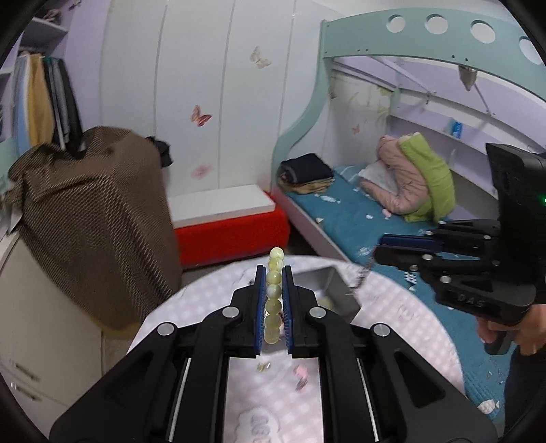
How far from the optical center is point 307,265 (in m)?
0.41

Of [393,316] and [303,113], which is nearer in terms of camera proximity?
[393,316]

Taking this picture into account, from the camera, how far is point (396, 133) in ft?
5.15

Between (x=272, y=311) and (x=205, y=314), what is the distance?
243 millimetres

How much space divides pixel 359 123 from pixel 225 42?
1211mm

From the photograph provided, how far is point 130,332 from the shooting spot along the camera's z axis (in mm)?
666

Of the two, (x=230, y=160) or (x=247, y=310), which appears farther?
(x=230, y=160)

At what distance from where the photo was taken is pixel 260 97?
1.14 metres

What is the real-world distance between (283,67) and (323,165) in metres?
0.70

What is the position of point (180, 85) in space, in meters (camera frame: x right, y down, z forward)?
(-0.514, -0.742, 0.903)

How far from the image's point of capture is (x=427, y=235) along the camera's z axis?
150 mm

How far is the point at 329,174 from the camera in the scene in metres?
1.32

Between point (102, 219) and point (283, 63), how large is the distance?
1.28 metres

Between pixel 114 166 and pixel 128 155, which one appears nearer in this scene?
pixel 114 166

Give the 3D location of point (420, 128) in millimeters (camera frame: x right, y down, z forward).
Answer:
(1225, -756, 1300)

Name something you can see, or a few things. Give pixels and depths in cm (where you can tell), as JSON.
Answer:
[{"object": "bed", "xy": [358, 218], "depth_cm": 111.2}, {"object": "pale yellow-green bead bracelet", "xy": [273, 300]}, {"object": "brown dotted cover", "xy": [92, 225]}, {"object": "pink charm", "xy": [301, 371], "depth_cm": 23.2}, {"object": "round table", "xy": [414, 334], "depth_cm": 27.0}, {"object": "small earring", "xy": [263, 366], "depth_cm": 23.7}]

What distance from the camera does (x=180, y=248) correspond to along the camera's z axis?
41.46 inches

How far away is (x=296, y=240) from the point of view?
60.84 inches
